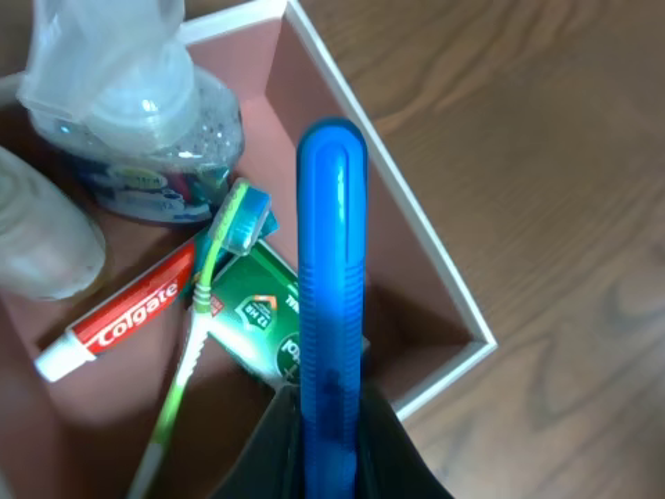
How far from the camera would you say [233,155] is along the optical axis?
18.1 cm

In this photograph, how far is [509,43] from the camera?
36.4 cm

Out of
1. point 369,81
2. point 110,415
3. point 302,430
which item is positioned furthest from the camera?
point 369,81

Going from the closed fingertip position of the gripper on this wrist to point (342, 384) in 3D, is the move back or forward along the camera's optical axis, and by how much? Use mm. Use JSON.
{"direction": "back", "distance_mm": 20}

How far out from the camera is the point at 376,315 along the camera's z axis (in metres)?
0.28

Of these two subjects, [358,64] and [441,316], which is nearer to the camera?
[441,316]

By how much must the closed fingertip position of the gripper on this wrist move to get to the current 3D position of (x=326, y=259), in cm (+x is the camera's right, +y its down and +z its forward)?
(0.3, -3.2, -2.7)

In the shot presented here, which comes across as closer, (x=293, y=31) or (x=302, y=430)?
(x=302, y=430)

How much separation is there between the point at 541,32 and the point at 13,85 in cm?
38.0

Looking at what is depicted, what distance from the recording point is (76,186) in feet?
0.81

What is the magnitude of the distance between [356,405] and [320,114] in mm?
185

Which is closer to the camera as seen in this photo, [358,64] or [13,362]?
[13,362]

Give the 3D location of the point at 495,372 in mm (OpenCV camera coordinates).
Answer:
(108, 82, 301)

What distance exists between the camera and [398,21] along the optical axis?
338 mm

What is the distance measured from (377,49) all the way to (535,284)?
204mm

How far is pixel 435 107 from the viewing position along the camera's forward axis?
0.33m

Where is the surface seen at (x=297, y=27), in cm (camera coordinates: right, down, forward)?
(-1.7, -10.5, 21.3)

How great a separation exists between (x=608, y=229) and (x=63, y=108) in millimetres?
373

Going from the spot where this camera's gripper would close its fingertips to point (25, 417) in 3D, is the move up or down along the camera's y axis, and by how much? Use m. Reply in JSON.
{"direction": "down", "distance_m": 0.039}

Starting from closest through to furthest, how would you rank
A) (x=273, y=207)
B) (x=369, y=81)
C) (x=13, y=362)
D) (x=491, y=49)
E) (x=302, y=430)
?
(x=302, y=430) < (x=13, y=362) < (x=273, y=207) < (x=369, y=81) < (x=491, y=49)

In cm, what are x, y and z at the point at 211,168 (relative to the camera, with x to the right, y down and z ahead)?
(-4.8, -3.2, 17.8)

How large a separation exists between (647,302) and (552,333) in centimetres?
9.3

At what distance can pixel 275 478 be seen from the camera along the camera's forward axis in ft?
0.21

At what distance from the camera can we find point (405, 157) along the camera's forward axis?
31.6cm

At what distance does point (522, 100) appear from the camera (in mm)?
356

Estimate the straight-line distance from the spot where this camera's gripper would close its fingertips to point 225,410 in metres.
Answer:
0.17

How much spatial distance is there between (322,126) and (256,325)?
0.600 feet
